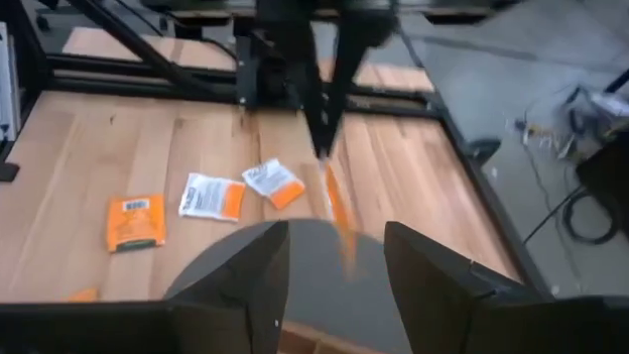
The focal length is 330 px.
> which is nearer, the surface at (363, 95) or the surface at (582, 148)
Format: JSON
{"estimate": "surface at (363, 95)"}
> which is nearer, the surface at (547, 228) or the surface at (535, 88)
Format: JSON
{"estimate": "surface at (547, 228)"}
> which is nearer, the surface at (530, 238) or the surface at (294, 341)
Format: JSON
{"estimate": "surface at (294, 341)"}
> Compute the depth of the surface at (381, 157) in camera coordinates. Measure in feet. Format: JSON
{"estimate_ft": 1.9}
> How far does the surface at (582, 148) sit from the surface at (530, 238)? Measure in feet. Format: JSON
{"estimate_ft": 3.8}
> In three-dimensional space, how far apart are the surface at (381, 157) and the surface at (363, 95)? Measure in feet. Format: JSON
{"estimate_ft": 0.5}
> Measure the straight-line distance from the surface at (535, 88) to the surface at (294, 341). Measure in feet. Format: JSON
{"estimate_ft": 10.9}
